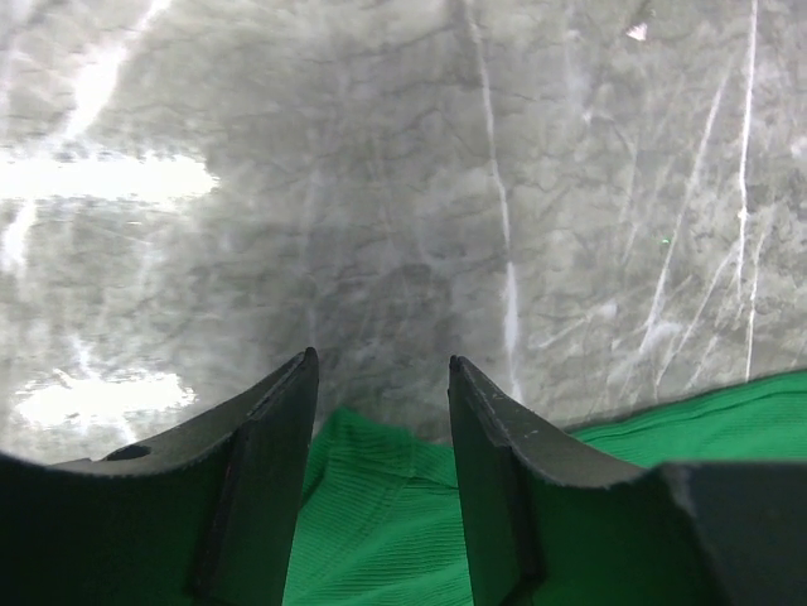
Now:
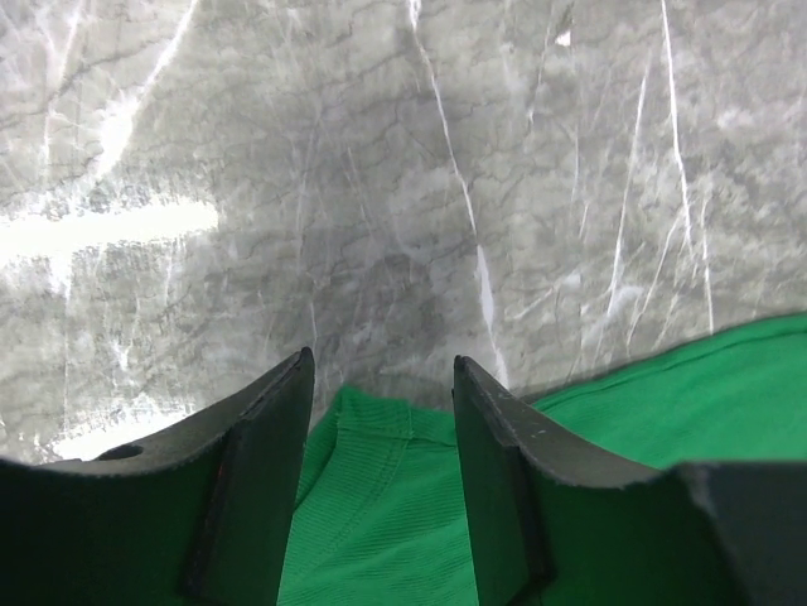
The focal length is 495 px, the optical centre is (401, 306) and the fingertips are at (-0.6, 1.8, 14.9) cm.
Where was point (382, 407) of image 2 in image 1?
[382, 438]
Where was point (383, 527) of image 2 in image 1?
[368, 566]
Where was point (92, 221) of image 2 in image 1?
[57, 190]
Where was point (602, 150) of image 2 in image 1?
[661, 167]
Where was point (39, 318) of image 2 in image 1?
out of view
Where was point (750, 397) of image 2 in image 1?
[778, 453]
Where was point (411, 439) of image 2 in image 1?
[411, 478]
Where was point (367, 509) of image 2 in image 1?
[352, 548]
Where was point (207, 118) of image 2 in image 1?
[209, 79]
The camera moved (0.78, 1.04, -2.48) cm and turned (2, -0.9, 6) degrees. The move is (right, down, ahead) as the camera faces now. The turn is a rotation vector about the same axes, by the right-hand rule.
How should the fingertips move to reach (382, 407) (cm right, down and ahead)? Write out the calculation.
Same point in image 1: (382, 438)
Lens distortion: small
With the camera's turn undone = (382, 438) rotated by (-2, 0.9, -6) degrees = (405, 457)
Disparity in y = 457 - 407 = 50 px
Pixels from centre = 457 - 306 = 151 px
Depth = (focal length * move down - pixels from centre * move ahead) / disparity = (495 * 1.04 - 151 * (-2.48)) / 50 = (514.8 - (-374.48)) / 50 = 889.28 / 50 = 17.8 cm
Right of the camera = (x - centre x) * depth / focal length = (382 - 401) * 17.8 / 495 = -0.7 cm
Down from the camera = (y - centre y) * depth / focal length = (407 - 306) * 17.8 / 495 = 3.6 cm
Offset = (right, down, depth) - fingertips = (-0.7, 3.6, 17.8) - (-0.6, 1.8, 14.9) = (-0.1, 1.8, 2.9) cm
Would the fingertips close on that exact spot? no
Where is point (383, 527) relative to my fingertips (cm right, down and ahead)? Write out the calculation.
Same point in image 1: (368, 566)
Lens distortion: small
With the camera's turn undone = (368, 566) rotated by (-2, 0.9, -6) degrees = (404, 590)
Disparity in y = 590 - 527 = 63 px
Pixels from centre = 590 - 306 = 284 px
Depth = (focal length * move down - pixels from centre * move ahead) / disparity = (495 * 1.04 - 284 * (-2.48)) / 63 = (514.8 - (-704.32)) / 63 = 1219.12 / 63 = 19.4 cm
Right of the camera = (x - centre x) * depth / focal length = (383 - 401) * 19.4 / 495 = -0.7 cm
Down from the camera = (y - centre y) * depth / focal length = (527 - 306) * 19.4 / 495 = 8.7 cm
Offset = (right, down, depth) - fingertips = (-0.7, 8.7, 19.4) - (-0.6, 1.8, 14.9) = (-0.1, 6.9, 4.5) cm
Would the fingertips close on that exact spot? no
